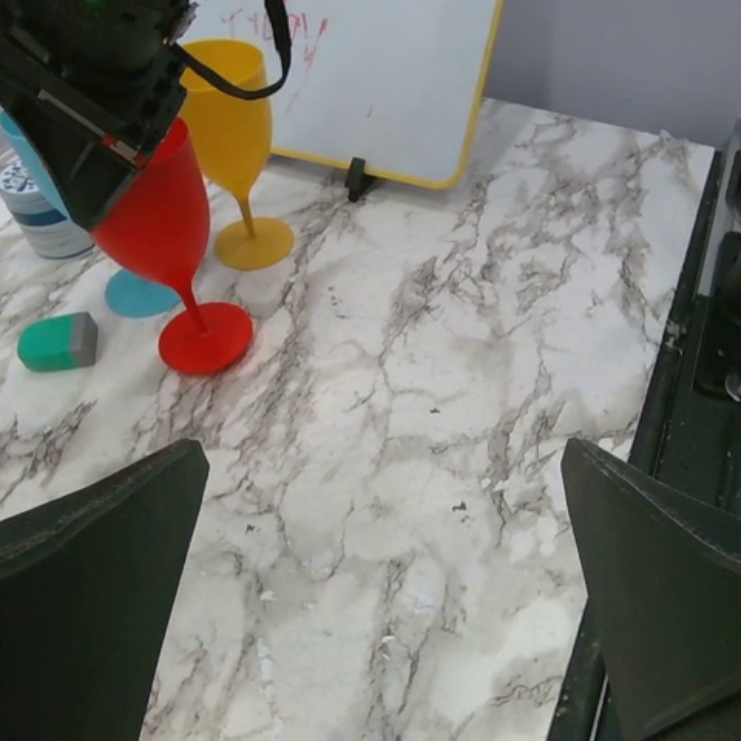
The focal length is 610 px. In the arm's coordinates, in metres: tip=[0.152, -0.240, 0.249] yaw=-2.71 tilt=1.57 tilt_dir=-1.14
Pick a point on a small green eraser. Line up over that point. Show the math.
Small green eraser: at (60, 343)
Spot straight below the gripper: (409, 690)
Offset right in the image ≈ -0.269 m
Offset up in the image ≈ 0.240 m
Image right, in the arm's axes = (cos(yaw), sin(yaw)) = (cos(-2.71), sin(-2.71)) = (-0.908, -0.418)
Image up, in the arm's axes = (-sin(yaw), cos(yaw)) = (0.418, -0.908)
Move = offset right · image right + offset up · image up = -0.269 · (-0.908, -0.418) + 0.240 · (0.418, -0.908) = (0.345, -0.105) m
Goal = tip + move = (0.152, -0.240) + (0.345, -0.105) = (0.497, -0.345) m
Distance to move = √(0.345² + (-0.105)²) = 0.361 m
Lined up before the move (within 0.02 m)? 0.361 ≥ 0.02, so no
